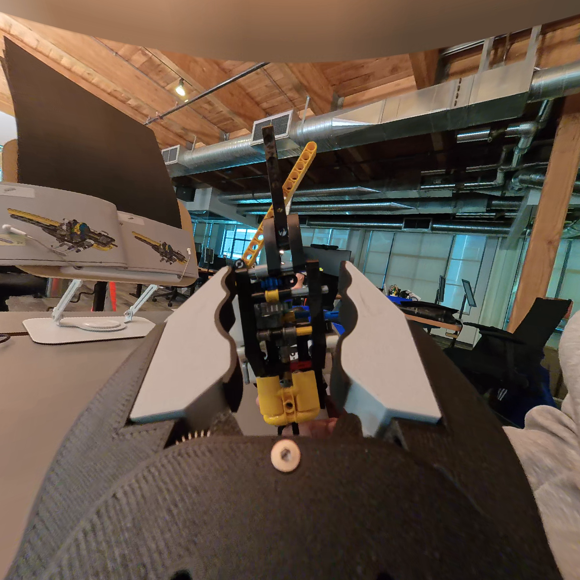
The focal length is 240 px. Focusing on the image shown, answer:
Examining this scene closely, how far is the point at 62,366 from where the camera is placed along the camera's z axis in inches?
13.95

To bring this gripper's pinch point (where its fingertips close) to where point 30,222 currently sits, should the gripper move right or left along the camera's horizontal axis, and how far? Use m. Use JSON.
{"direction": "left", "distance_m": 0.389}

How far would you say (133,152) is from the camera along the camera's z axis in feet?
1.905

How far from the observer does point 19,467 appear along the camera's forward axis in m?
0.195

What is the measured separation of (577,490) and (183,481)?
0.288 metres

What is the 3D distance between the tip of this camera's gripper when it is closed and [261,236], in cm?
3.5

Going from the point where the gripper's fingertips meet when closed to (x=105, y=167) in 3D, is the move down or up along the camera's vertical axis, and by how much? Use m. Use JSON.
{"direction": "up", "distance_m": 0.234}

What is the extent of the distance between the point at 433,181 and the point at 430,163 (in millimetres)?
326

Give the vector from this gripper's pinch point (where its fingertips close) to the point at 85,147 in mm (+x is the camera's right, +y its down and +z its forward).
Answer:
(-400, -264, 323)

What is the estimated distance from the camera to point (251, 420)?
1.031ft

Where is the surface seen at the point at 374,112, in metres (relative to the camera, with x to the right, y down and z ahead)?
(0.883, -1.863, 2.555)

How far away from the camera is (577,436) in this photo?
0.218 metres

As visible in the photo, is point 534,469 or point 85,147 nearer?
point 534,469

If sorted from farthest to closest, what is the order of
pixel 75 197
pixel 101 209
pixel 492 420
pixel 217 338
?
pixel 101 209 → pixel 75 197 → pixel 217 338 → pixel 492 420

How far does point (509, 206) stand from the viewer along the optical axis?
4.124 m

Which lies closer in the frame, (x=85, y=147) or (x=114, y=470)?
(x=114, y=470)

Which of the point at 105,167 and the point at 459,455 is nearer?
the point at 459,455

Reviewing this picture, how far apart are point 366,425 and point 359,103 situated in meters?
4.127

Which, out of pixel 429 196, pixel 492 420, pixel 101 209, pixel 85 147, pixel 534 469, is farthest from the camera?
pixel 429 196

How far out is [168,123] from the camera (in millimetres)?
4532

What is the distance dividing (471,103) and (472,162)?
2.116m

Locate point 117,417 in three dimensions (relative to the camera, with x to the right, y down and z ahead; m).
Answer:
(-0.043, 0.032, 0.060)

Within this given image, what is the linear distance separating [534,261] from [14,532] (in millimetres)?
3125

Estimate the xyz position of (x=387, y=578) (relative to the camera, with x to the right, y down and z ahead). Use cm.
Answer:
(1.5, 4.4, 3.7)

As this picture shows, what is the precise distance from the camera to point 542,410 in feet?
0.851

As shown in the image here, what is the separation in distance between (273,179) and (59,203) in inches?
17.31

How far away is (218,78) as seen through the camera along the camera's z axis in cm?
330.9
